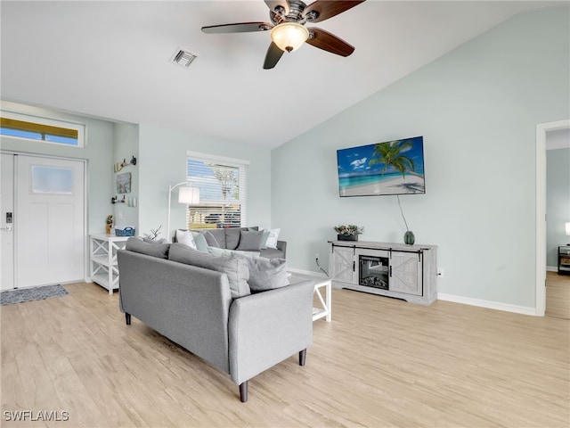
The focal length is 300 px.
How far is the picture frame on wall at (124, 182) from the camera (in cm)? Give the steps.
Opposite edges: (123, 172), (123, 193)
Actual size: about 33.4 cm
Size in pixels = 193 - 172 = 21 px
Distance = focal length * actual size / size in pixels = 300 * 33.4 / 21 = 477.1 cm
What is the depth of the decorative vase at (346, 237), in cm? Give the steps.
Opposite edges: (337, 237), (358, 237)
Actual size: about 32.6 cm
Size in pixels = 358 - 337 = 21 px
Distance = focal length * actual size / size in pixels = 300 * 32.6 / 21 = 465.7 cm
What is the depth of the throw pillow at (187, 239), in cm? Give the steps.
Opposite edges: (175, 237), (196, 245)
Actual size: about 28.0 cm
Size in pixels = sqrt((196 - 175)^2 + (245 - 237)^2) = 22 px
Distance = focal length * actual size / size in pixels = 300 * 28.0 / 22 = 381.8 cm
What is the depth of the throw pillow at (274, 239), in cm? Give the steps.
Opposite edges: (275, 228), (271, 248)
Actual size: about 35.9 cm
Size in pixels = sqrt((275 - 271)^2 + (248 - 228)^2) = 20 px
Distance = focal length * actual size / size in pixels = 300 * 35.9 / 20 = 538.5 cm
